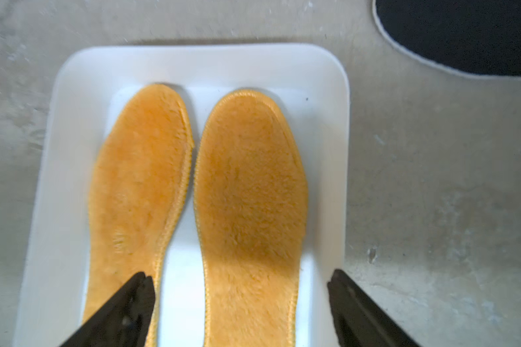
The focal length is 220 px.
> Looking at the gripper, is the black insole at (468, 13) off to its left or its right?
From the hand's current position, the black insole at (468, 13) is to the right.
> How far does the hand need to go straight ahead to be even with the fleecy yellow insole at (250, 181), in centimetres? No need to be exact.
Along where the gripper points, the separation between its tips and the fleecy yellow insole at (250, 181) is 7 cm.
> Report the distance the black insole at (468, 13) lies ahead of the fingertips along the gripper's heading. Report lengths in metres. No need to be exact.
Only counting the approach direction, the black insole at (468, 13) is forward of the fingertip plane by 0.11 m.
